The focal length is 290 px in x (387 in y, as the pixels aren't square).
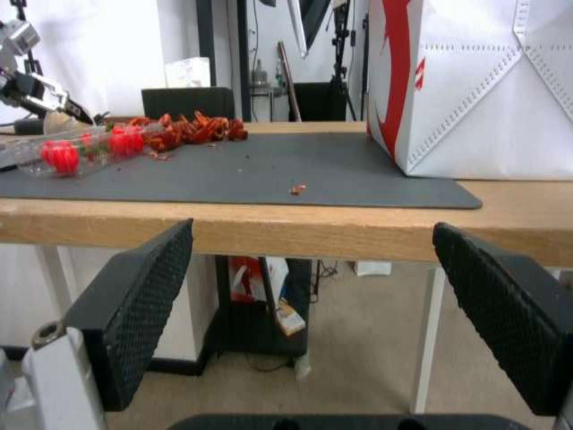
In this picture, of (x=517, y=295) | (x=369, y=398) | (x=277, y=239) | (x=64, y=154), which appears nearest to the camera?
(x=517, y=295)

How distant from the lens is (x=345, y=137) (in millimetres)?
564

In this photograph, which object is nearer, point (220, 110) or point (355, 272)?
point (220, 110)

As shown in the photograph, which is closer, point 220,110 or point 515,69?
point 515,69

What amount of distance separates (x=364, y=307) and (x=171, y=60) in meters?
1.197

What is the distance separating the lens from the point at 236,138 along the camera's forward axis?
57.6 centimetres

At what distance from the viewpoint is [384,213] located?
0.773 feet

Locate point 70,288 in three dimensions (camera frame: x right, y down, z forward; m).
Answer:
(-0.800, 0.201, 1.050)

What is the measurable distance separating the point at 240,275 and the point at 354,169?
3.430ft

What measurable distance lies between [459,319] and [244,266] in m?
1.025

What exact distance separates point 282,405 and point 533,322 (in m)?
1.100

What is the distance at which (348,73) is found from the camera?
8.293 ft

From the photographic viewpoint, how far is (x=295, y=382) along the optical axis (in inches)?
44.40

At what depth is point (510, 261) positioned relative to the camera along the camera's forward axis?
8.7cm

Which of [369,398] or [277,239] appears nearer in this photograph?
[277,239]

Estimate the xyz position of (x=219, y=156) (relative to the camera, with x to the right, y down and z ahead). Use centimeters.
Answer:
(-10.7, -6.9, 44.8)

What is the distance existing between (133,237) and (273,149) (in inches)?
10.46

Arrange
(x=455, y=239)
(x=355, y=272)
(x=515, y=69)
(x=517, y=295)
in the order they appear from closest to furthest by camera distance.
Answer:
(x=517, y=295)
(x=455, y=239)
(x=515, y=69)
(x=355, y=272)

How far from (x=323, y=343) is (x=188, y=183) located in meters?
1.106

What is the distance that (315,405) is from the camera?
3.429 ft

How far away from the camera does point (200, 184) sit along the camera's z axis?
0.317 m

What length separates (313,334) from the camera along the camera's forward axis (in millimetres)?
1336

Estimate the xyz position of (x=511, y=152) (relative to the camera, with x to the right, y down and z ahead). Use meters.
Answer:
(0.226, -0.048, 0.292)
